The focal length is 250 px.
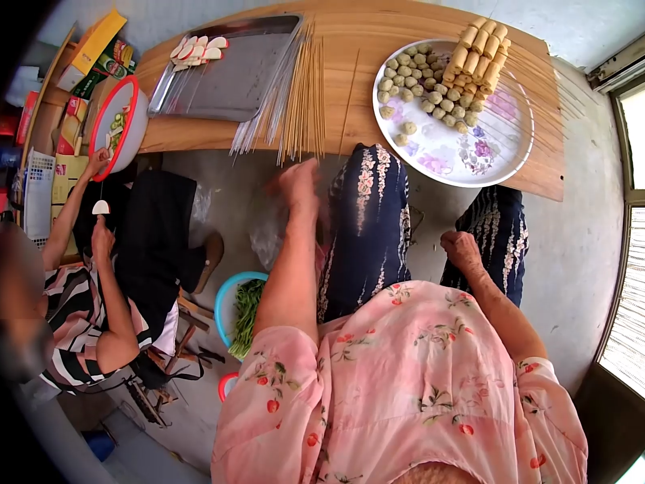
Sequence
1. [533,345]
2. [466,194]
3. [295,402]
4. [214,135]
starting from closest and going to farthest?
1. [295,402]
2. [533,345]
3. [214,135]
4. [466,194]

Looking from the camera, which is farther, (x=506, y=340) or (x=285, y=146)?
(x=285, y=146)

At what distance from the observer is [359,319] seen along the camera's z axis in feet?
1.064

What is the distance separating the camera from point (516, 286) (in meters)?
0.378

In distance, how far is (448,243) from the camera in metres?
0.471

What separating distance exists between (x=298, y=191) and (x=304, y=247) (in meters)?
0.092

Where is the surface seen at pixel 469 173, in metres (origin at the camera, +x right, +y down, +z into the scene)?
(0.284, -0.135, 0.413)

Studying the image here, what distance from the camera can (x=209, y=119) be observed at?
547 mm

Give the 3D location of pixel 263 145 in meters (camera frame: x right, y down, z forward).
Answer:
(-0.134, -0.211, 0.511)

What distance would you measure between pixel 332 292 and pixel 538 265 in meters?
0.816

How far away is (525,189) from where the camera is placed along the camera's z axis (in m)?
0.394

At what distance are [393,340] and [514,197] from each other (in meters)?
0.446

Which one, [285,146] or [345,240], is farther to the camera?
[285,146]

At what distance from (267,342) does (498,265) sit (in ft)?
1.437

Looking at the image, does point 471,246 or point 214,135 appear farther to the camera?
point 214,135

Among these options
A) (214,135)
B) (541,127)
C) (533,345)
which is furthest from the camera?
(214,135)

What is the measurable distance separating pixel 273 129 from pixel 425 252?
22.38 inches

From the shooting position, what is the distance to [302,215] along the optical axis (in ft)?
1.260

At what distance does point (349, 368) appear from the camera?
0.784ft

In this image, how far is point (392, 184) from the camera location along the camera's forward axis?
340 mm

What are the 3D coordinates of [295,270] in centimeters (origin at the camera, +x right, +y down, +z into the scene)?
(-3.9, 4.0, 35.4)

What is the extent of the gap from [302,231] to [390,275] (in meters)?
0.153

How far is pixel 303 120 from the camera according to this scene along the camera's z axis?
482mm
